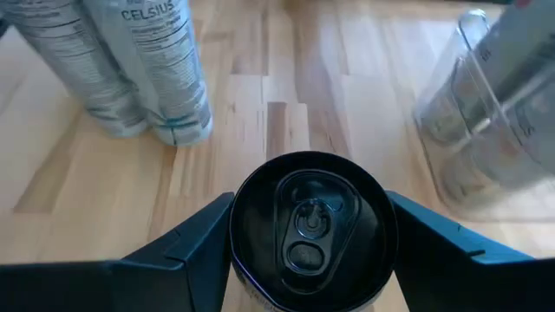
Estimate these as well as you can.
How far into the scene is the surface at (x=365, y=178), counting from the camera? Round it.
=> I'd estimate 10 centimeters.
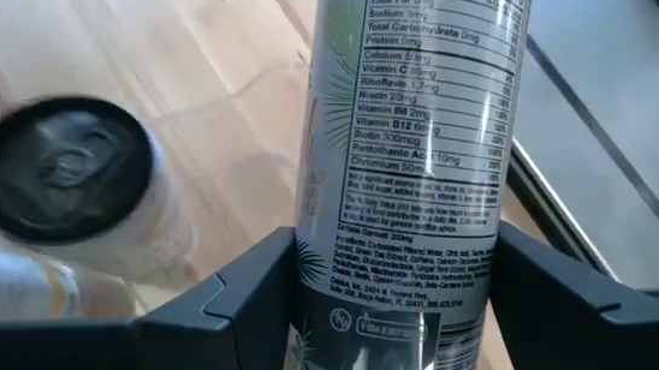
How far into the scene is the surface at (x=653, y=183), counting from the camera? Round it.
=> I'd estimate 160 centimeters.
